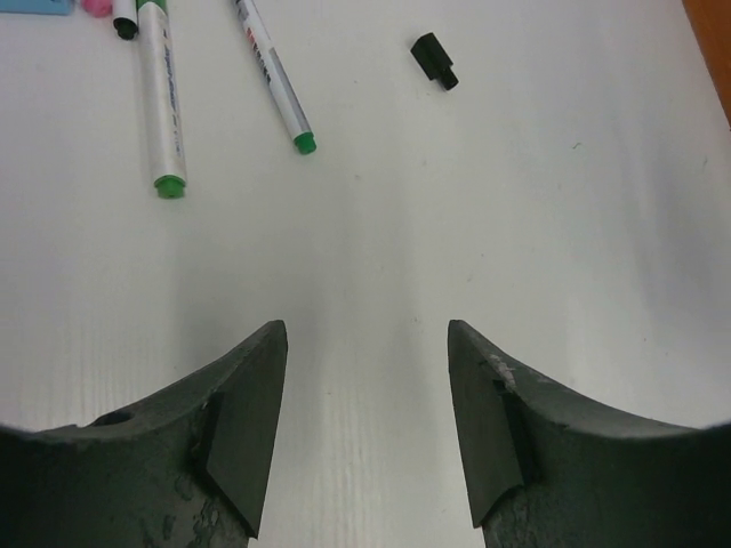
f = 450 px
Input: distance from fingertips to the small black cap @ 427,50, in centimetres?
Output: 18.9 centimetres
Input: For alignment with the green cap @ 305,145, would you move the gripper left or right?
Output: left
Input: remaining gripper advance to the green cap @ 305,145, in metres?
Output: 0.109 metres
